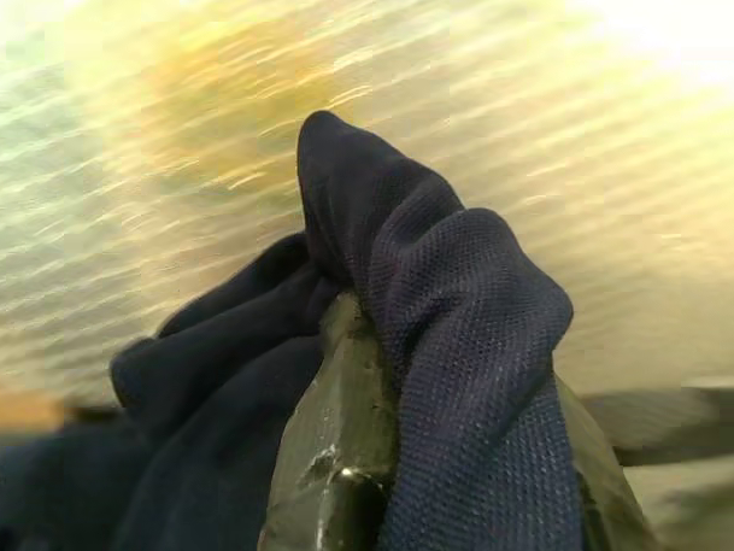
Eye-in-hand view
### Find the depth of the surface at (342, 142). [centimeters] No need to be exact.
Roughly 9 centimeters from the viewpoint.

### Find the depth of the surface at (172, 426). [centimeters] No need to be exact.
Roughly 11 centimeters from the viewpoint.

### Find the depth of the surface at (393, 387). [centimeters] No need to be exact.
Roughly 6 centimeters from the viewpoint.

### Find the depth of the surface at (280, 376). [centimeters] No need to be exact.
Roughly 10 centimeters from the viewpoint.

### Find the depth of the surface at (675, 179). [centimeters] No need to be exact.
Roughly 16 centimeters from the viewpoint.

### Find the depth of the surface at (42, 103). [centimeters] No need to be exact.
Roughly 12 centimeters from the viewpoint.

